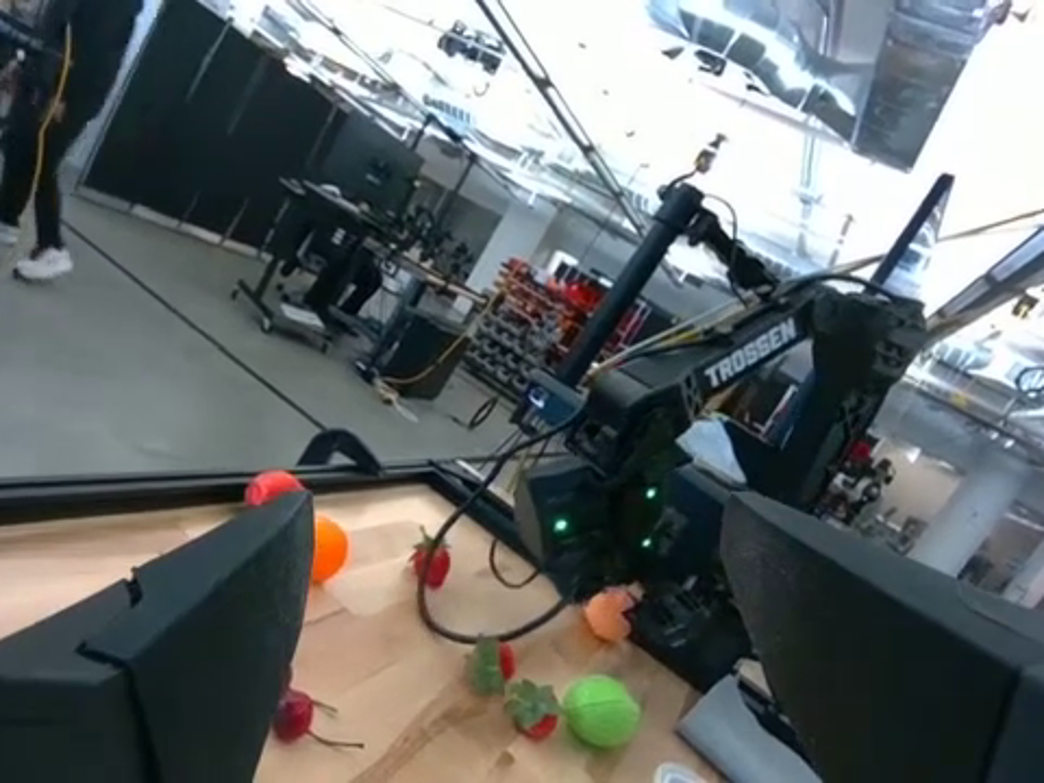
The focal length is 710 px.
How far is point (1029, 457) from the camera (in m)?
3.86
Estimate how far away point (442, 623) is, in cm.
56.6
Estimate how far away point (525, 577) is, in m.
0.74
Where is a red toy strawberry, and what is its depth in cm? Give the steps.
Location: (531, 705)
Edges: (520, 681), (547, 735)
Apparent size = sqrt((547 - 520)^2 + (735 - 681)^2) = 60 px
True size: about 3.9 cm
Distance from the camera = focal length * true size / apparent size = 710 * 3.9 / 60 = 46.1 cm
